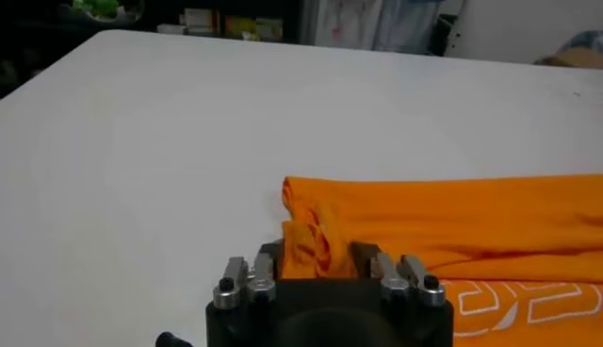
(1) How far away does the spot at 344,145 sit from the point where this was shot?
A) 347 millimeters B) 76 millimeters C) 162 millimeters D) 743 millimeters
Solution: A
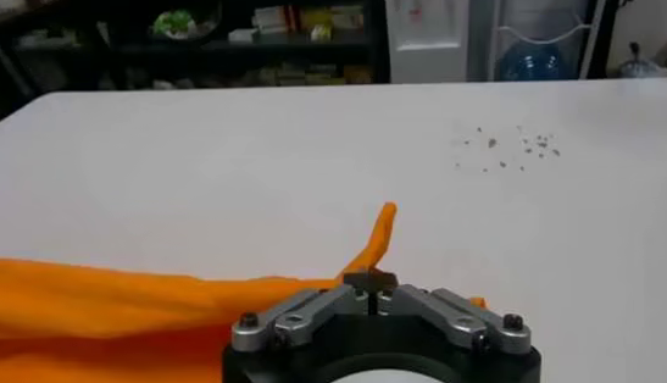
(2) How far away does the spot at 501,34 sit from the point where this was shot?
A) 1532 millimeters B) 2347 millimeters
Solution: A
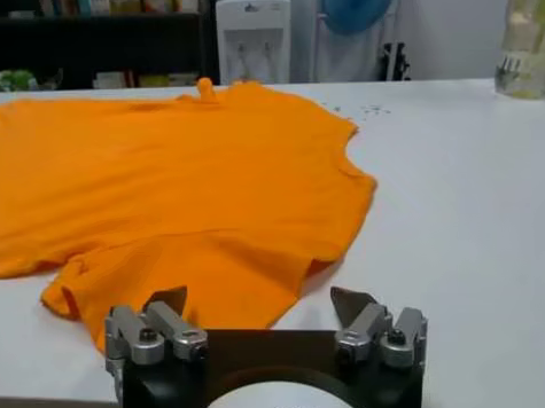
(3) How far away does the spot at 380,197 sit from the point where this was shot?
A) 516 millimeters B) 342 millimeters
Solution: B
